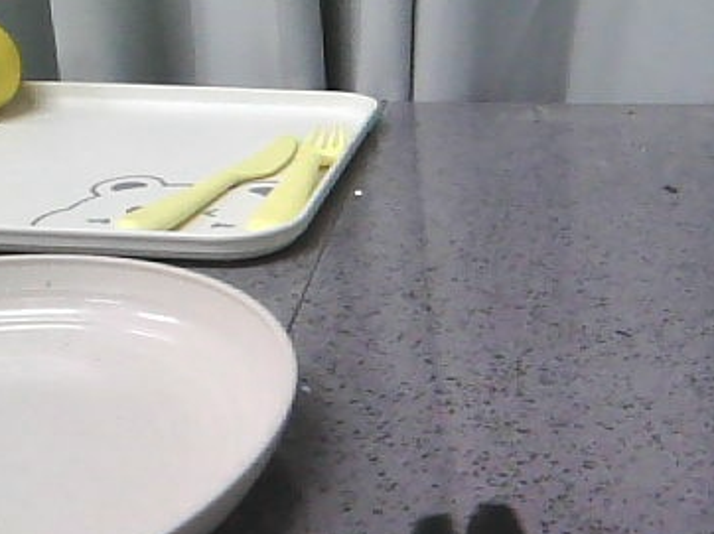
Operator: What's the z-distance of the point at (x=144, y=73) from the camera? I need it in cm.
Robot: Somewhere near 73.8 centimeters.
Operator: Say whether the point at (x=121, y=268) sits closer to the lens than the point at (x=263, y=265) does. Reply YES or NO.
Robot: YES
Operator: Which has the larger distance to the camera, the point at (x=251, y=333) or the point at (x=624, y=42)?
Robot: The point at (x=624, y=42).
